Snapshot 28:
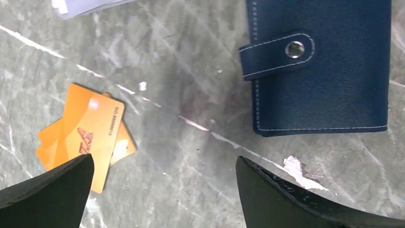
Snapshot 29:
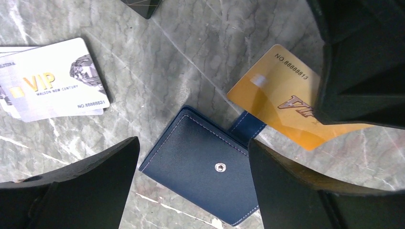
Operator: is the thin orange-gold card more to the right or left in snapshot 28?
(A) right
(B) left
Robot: (B) left
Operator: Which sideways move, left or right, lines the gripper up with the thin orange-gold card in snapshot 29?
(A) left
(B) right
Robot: (B) right
